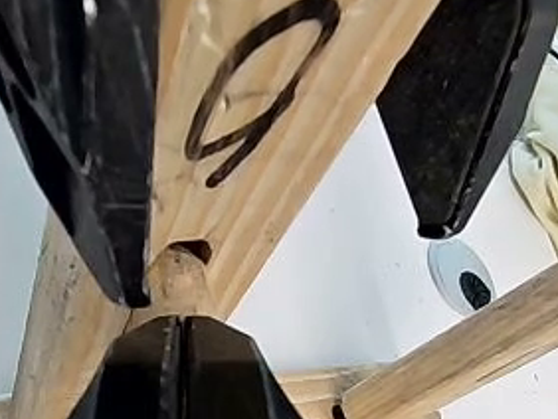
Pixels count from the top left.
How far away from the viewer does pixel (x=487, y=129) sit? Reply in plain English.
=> Pixel (x=487, y=129) has a depth from the camera of 10.1 cm.
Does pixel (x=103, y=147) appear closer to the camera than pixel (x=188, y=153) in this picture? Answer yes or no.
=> Yes
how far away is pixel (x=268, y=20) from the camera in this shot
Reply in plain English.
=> The z-distance from the camera to pixel (x=268, y=20) is 7.9 cm.
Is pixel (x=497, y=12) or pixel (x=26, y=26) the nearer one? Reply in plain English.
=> Measured from the camera, the closer of pixel (x=497, y=12) and pixel (x=26, y=26) is pixel (x=26, y=26).
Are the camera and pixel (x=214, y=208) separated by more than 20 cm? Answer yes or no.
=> No
